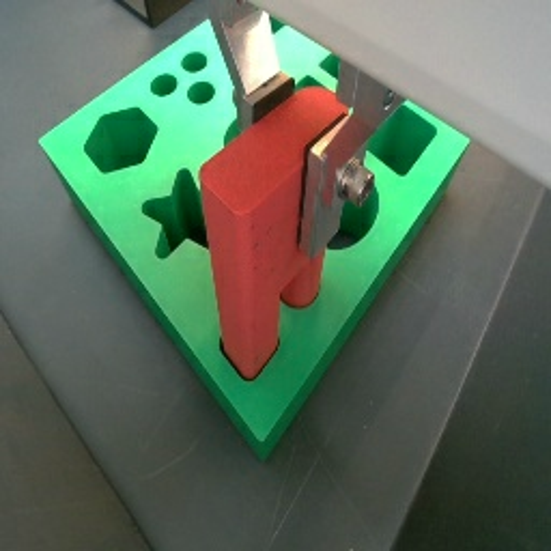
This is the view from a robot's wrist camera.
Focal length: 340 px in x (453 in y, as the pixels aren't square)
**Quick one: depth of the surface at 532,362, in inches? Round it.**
7 inches

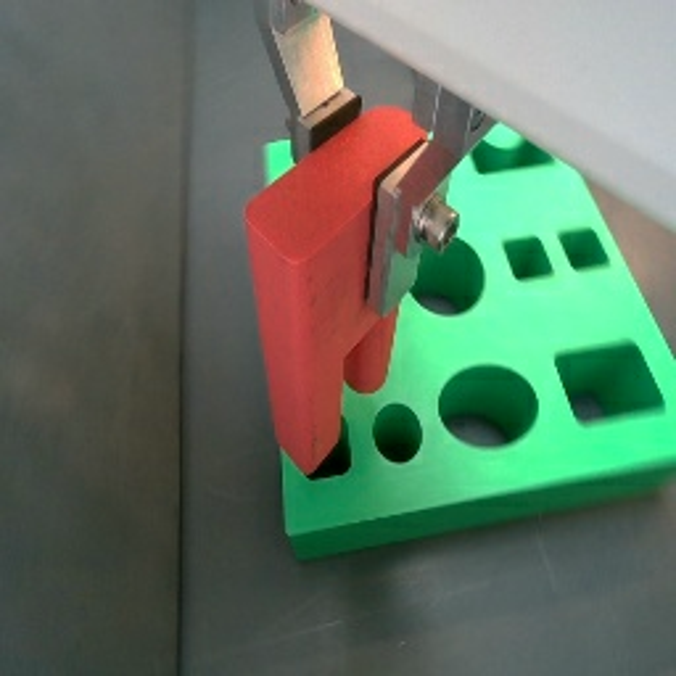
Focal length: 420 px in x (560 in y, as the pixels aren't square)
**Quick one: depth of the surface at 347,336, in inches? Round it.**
6 inches

